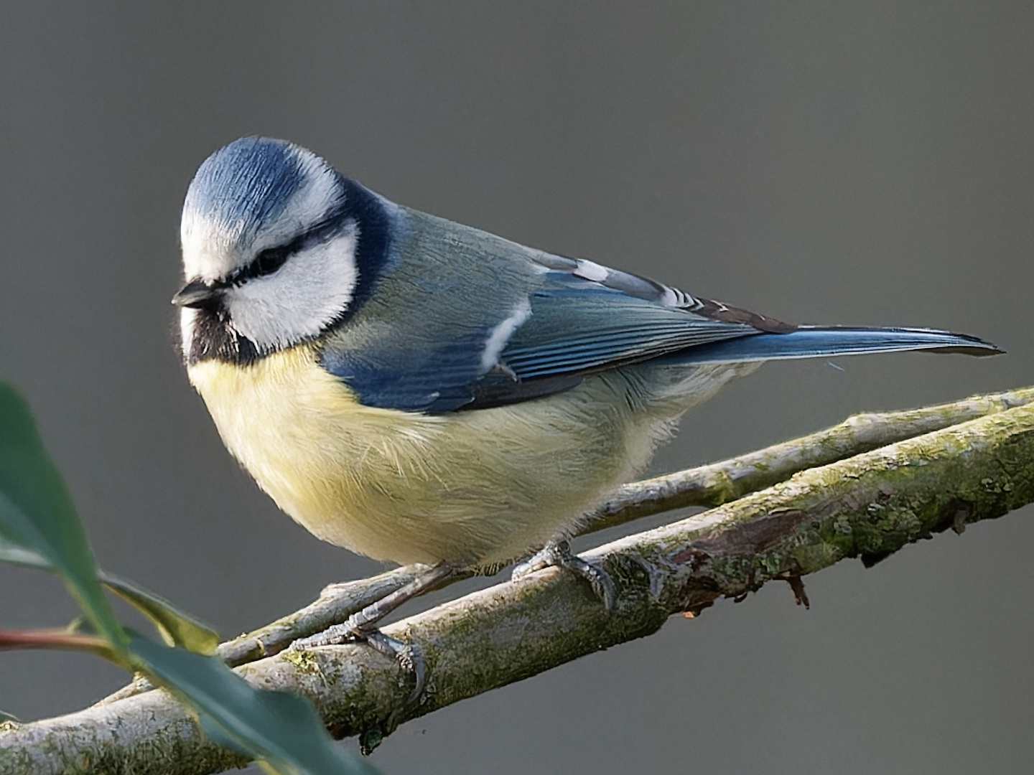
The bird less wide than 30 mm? No
